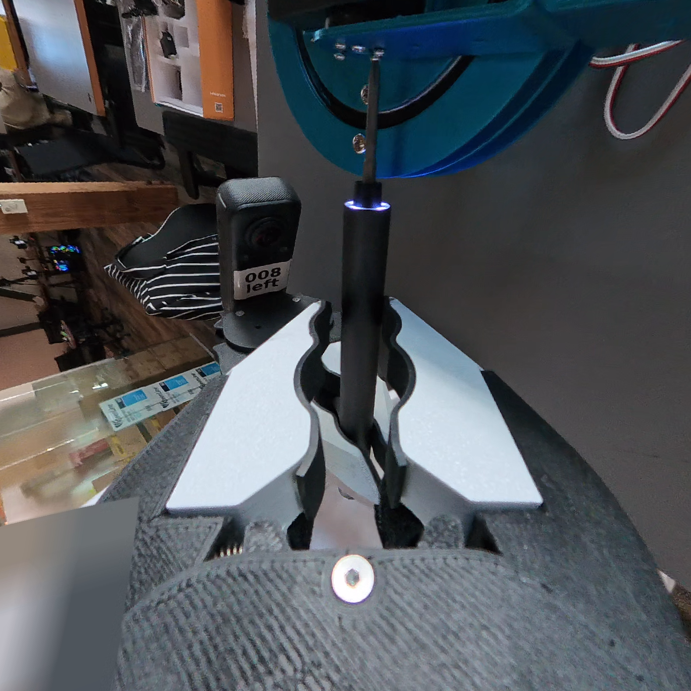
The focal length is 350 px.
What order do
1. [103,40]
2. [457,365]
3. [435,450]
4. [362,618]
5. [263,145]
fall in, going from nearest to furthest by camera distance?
[362,618] < [435,450] < [457,365] < [263,145] < [103,40]

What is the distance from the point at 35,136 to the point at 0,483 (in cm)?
282.4

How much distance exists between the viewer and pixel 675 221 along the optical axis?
0.122 meters

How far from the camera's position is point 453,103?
3.71 inches

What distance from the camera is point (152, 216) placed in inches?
120.72

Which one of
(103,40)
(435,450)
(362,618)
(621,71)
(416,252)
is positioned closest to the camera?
(362,618)

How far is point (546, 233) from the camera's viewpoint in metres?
0.155

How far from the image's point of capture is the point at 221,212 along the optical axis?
0.190m

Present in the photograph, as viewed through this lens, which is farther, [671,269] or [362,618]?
[671,269]

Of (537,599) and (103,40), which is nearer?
(537,599)

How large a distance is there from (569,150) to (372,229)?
96 mm

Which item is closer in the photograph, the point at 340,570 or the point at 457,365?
the point at 340,570

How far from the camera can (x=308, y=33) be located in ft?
0.392

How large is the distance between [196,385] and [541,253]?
11.455 ft

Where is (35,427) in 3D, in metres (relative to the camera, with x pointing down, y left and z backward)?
(0.609, 2.296, -2.760)

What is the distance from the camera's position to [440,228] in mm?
194

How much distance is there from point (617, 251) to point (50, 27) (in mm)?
2641

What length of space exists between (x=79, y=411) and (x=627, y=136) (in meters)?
3.613

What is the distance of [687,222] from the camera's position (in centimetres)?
12.0

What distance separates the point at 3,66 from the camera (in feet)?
8.266

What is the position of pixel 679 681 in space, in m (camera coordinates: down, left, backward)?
(0.042, -0.042, -0.044)

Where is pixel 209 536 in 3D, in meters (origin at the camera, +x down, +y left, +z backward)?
(0.032, 0.022, -0.061)

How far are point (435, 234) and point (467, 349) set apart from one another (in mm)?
70
